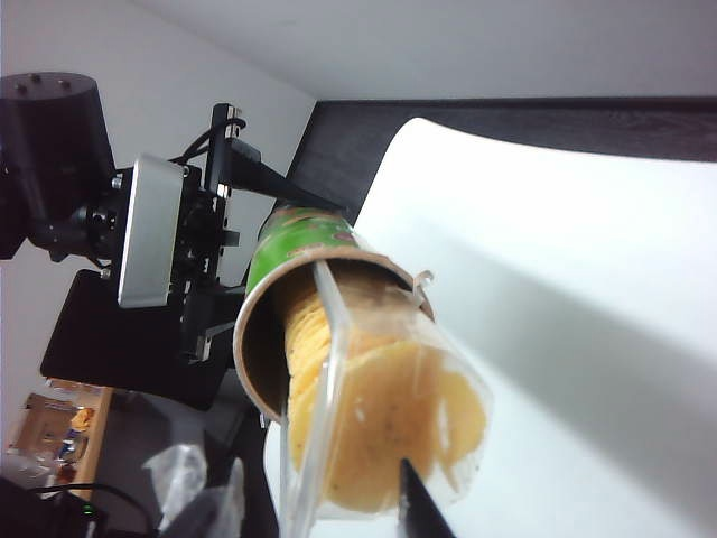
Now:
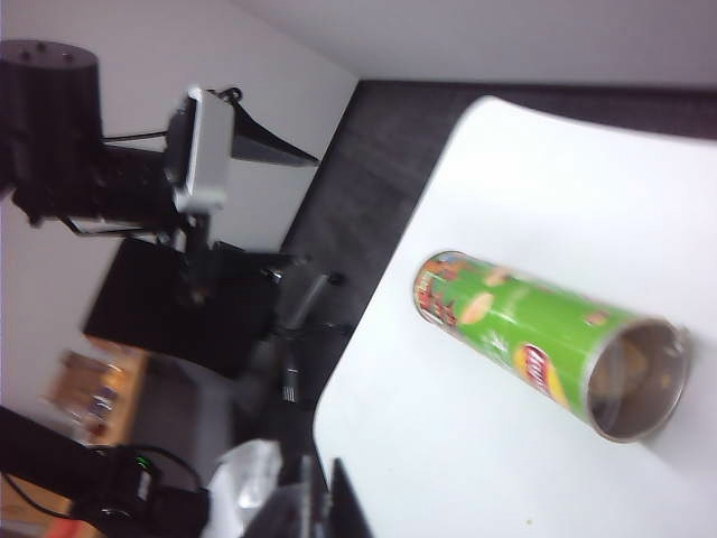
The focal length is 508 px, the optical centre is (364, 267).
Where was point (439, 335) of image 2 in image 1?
hidden
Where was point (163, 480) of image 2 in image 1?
[109, 523]
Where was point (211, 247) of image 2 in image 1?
moved
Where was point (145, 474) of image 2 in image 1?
[91, 523]
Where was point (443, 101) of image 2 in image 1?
[397, 119]
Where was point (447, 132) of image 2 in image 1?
hidden
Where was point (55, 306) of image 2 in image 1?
[15, 347]
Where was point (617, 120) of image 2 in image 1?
[559, 129]
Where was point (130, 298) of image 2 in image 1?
[89, 335]
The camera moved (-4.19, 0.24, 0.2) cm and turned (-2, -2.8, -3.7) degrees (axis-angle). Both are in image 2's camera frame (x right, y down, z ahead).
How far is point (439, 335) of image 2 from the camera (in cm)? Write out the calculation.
In image 1: hidden, so can't triangulate
Estimated depth ≈ 50.3 cm
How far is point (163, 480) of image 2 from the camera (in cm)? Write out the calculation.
In image 1: (109, 523)
Lens distortion: small
Corrected for the turn = (109, 523) rotated by (2, 2.8, 3.7) degrees = (128, 480)
Shift in x = 128 − 163 = -35 px
Pixels from centre = 128 − 364 = -236 px
Depth = (focal length × move right − pixels from centre × move ahead) / shift = (508 × (-4.19) − (-236) × 0.2) / (-35) = (-2128.52 − (-47.2)) / (-35) = -2081.32 / (-35) = 59.5 cm
